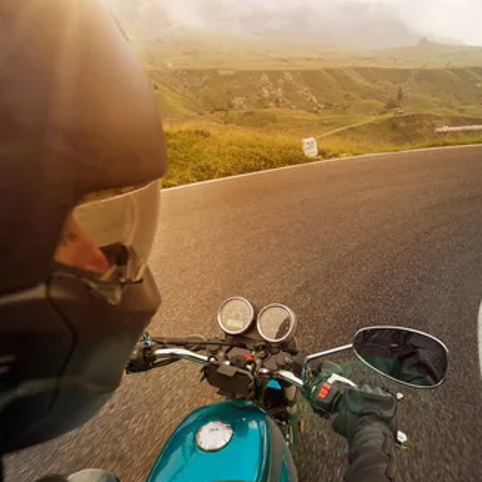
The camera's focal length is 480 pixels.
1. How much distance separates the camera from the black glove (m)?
0.822 metres
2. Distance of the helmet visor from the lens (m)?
0.548 metres
